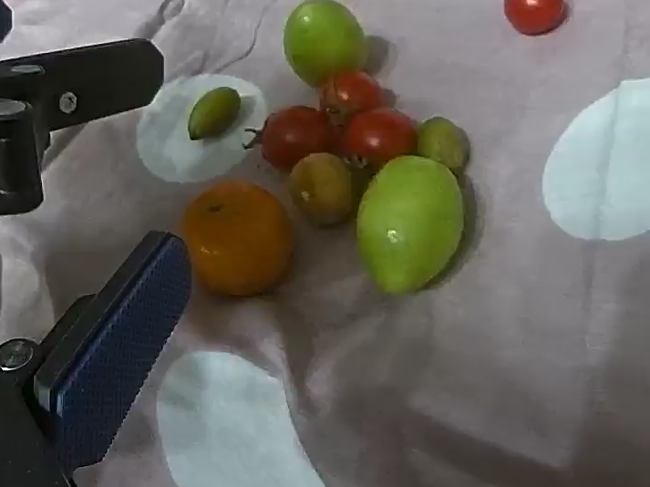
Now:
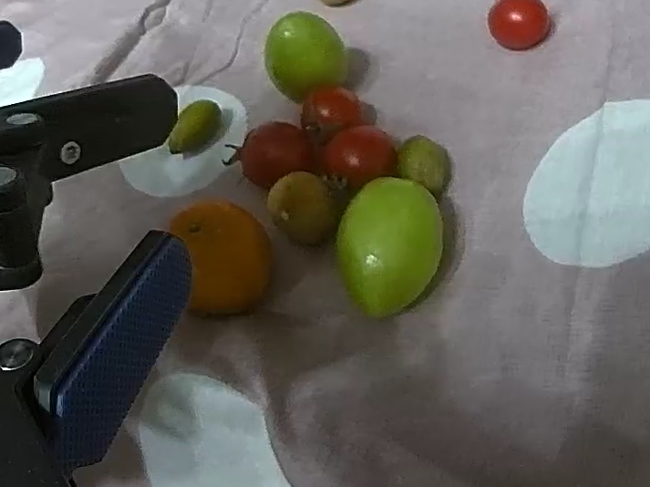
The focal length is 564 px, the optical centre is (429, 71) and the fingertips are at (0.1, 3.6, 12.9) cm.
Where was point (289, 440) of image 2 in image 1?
[310, 416]
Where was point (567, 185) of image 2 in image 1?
[586, 163]
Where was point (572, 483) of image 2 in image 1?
[593, 457]
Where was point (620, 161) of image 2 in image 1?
[637, 138]
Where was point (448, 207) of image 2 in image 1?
[467, 185]
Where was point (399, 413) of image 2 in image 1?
[420, 389]
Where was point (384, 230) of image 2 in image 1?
[405, 207]
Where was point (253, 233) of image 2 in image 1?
[274, 213]
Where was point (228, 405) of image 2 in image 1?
[249, 382]
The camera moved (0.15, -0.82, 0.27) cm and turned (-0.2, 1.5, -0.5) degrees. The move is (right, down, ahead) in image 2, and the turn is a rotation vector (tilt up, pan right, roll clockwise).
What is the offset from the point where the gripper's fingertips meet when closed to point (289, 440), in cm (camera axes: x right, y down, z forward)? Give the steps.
In image 1: (310, 416)
Lens distortion: too large to triangulate
Depth ≈ 12.5 cm
Right of the camera ≈ -3.8 cm
Down from the camera ≈ 9.9 cm
Offset = (right, down, depth) - fingertips = (-3.8, 9.9, 12.5) - (0.1, 3.6, 12.9) = (-3.9, 6.3, -0.4) cm
Between the fingers? no
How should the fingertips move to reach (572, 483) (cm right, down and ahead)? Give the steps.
In image 1: (593, 457)
Lens distortion: too large to triangulate
Depth ≈ 11.4 cm
Right of the camera ≈ 3.7 cm
Down from the camera ≈ 10.7 cm
Offset = (right, down, depth) - fingertips = (3.7, 10.7, 11.4) - (0.1, 3.6, 12.9) = (3.6, 7.1, -1.5) cm
Between the fingers? no
